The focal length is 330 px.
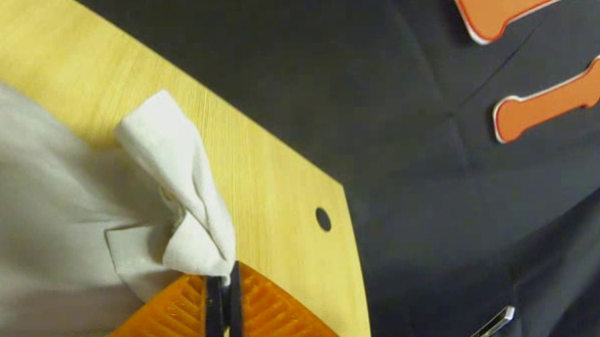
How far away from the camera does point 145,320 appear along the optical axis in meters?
0.088

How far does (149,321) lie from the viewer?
0.289 feet

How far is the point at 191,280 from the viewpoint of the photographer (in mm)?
119

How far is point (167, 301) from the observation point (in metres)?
0.101
